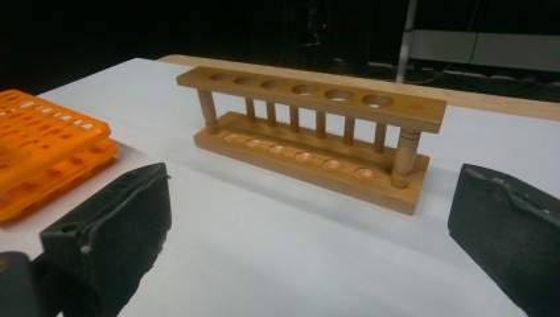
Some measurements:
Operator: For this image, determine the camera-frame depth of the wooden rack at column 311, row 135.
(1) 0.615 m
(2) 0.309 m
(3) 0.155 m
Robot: (2) 0.309 m
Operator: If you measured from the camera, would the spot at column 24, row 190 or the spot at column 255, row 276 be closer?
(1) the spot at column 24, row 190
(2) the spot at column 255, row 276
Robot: (2) the spot at column 255, row 276
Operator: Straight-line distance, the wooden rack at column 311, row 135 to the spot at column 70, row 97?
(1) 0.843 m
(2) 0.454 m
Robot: (2) 0.454 m
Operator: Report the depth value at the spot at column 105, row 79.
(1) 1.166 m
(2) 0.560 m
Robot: (2) 0.560 m
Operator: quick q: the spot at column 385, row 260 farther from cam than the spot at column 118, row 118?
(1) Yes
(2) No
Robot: (2) No
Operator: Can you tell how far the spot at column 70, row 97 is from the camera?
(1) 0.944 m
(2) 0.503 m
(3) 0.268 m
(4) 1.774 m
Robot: (2) 0.503 m
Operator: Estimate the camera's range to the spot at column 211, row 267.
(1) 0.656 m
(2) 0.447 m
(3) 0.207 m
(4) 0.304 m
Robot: (3) 0.207 m
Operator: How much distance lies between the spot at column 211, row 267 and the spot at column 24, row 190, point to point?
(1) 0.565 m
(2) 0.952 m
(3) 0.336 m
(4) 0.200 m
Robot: (4) 0.200 m
